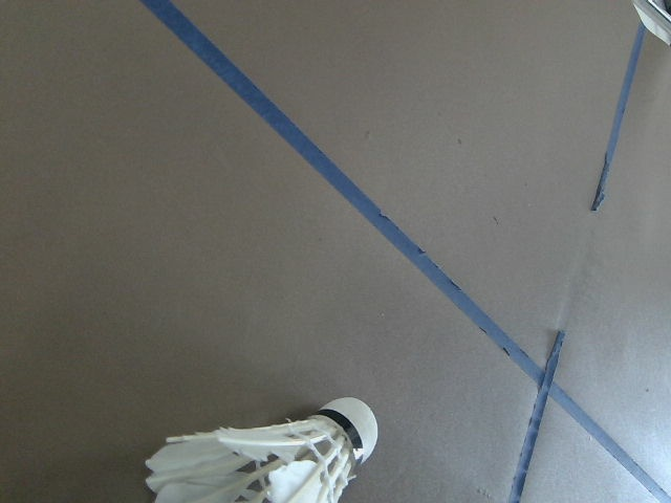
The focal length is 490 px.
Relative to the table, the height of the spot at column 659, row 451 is 0.0 cm.
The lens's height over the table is 18.8 cm.
